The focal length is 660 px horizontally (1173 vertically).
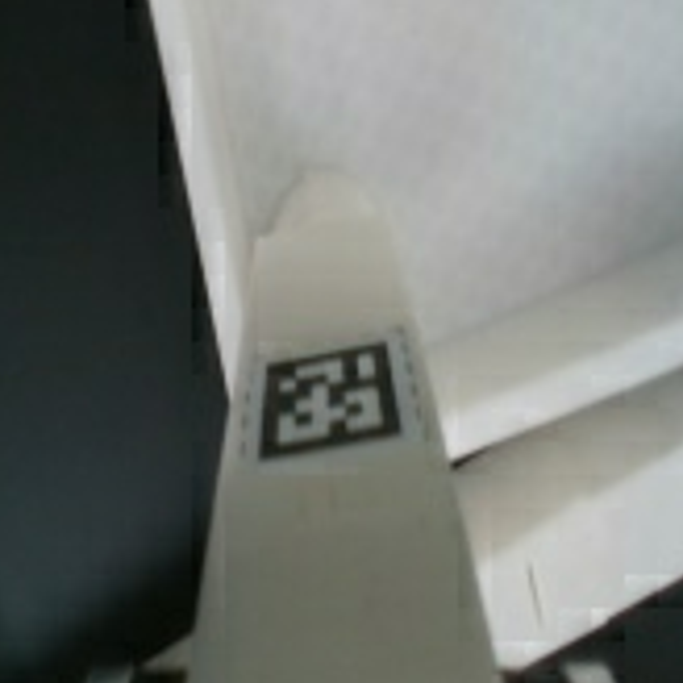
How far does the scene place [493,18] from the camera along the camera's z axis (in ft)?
0.557

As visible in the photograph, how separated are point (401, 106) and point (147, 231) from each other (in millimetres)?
71

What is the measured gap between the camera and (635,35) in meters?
0.172

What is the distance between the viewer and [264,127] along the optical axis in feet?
0.567

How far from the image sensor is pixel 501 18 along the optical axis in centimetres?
17.0

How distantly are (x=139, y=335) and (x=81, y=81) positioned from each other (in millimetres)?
42

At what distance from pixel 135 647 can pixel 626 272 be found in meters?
0.158

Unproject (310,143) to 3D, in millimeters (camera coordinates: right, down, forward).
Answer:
(-8, -29, 174)

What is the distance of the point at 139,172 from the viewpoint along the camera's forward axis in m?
0.176

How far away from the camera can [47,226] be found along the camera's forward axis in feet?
0.584

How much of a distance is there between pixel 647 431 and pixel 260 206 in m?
0.105

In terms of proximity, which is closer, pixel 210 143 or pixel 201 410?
pixel 210 143

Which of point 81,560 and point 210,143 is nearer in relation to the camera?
point 210,143

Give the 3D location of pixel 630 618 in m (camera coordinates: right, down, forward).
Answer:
(0.088, 0.048, 0.207)

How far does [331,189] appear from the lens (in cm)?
17.3

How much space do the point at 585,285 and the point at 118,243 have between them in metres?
0.128

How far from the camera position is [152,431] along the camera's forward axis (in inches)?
7.51

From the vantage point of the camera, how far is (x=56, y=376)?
187 mm

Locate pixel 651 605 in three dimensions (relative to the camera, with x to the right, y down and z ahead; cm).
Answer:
(9.4, 4.5, 20.6)

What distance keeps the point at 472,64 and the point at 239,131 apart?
0.200 feet

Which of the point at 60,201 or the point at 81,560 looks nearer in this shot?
the point at 60,201
